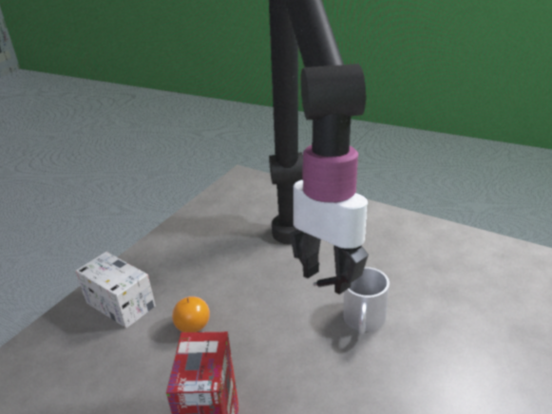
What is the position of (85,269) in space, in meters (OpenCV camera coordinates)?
(-0.331, 0.108, 0.977)

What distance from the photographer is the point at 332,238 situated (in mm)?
663

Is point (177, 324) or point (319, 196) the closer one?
point (319, 196)

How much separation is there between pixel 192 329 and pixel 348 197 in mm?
406

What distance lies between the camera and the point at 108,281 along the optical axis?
0.95 meters

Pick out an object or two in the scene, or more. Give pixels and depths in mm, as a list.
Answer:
- mug (365, 304): 870 mm
- box (116, 289): 928 mm

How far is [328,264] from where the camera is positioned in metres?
1.07

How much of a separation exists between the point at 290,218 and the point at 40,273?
5.793ft

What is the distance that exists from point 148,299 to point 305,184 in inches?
17.96

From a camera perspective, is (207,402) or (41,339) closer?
(207,402)

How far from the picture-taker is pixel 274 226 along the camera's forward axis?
112.5 cm

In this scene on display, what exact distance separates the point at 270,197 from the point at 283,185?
0.22 m

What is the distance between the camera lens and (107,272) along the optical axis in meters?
0.97

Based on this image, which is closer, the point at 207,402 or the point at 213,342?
the point at 207,402

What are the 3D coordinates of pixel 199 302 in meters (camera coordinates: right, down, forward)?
(-0.127, 0.159, 0.922)

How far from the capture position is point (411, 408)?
0.78m

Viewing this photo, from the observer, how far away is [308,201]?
26.45 inches

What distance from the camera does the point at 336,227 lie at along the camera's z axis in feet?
2.14
